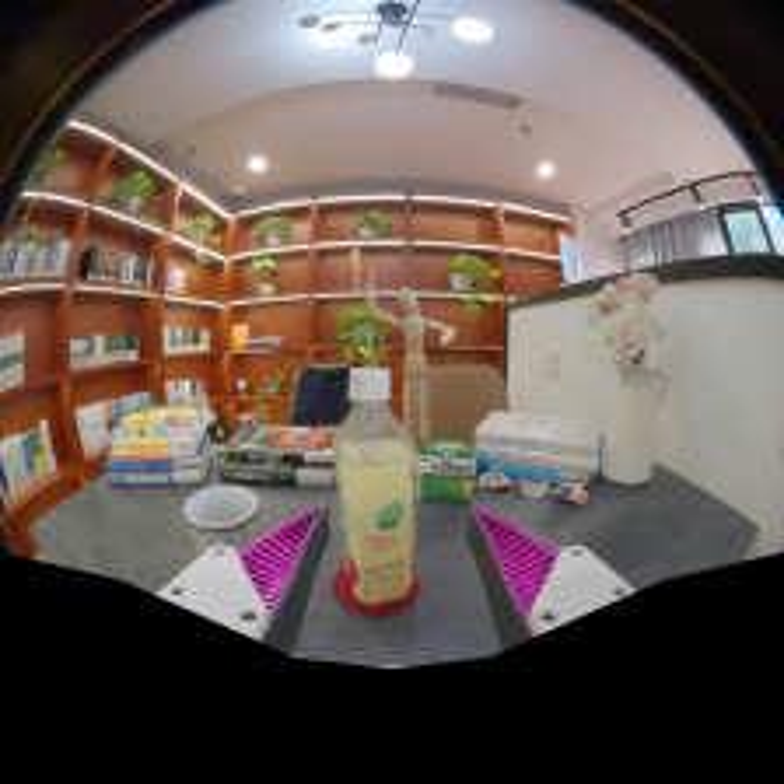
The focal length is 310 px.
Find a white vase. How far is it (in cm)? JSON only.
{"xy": [628, 386], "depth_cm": 39.9}
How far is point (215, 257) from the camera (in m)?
2.005
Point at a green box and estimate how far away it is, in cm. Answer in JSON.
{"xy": [449, 463], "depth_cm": 41.7}
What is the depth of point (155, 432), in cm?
44.9
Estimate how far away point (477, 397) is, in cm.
115.3
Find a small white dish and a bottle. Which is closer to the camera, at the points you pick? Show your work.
Small white dish: at (222, 509), depth ≈ 25.9 cm
Bottle: at (379, 509), depth ≈ 21.5 cm
Depths: 21.5 < 25.9
Closer to the camera: bottle
